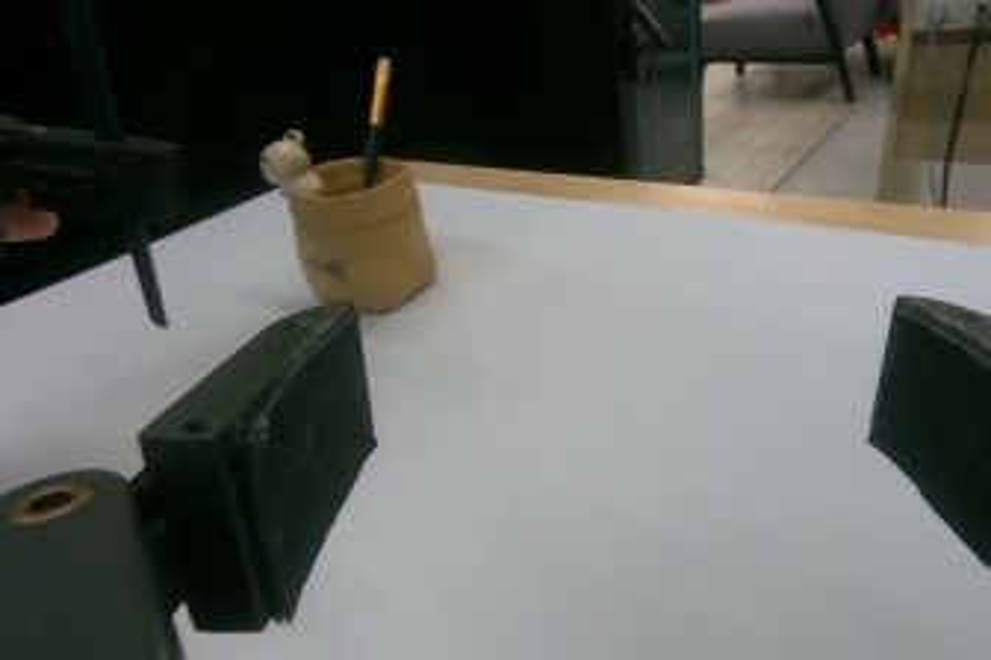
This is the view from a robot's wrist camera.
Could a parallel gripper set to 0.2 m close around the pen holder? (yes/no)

Yes.

